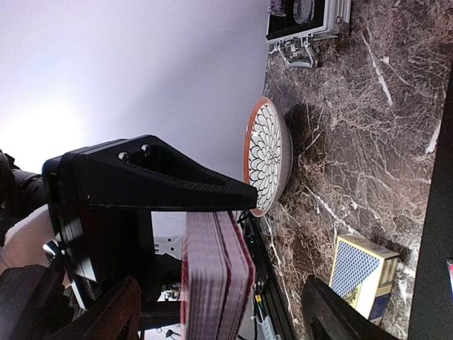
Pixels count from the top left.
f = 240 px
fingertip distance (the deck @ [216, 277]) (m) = 0.038
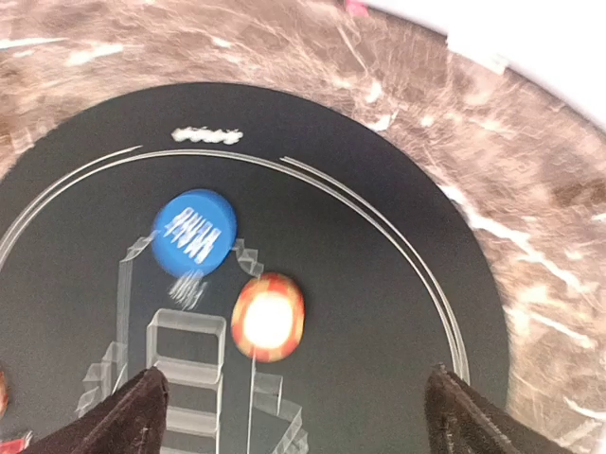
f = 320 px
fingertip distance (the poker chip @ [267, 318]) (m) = 0.089
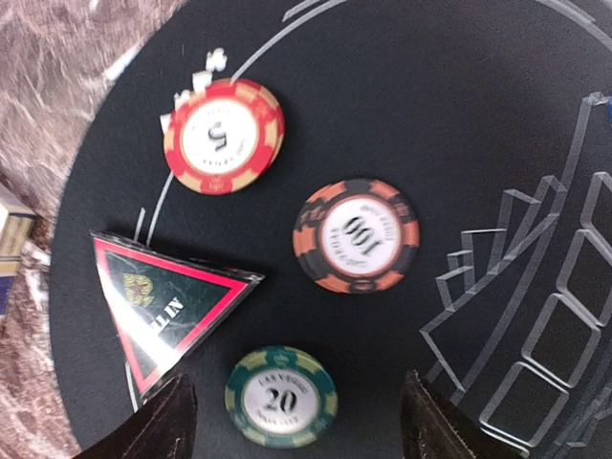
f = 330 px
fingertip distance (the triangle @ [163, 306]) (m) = 0.055
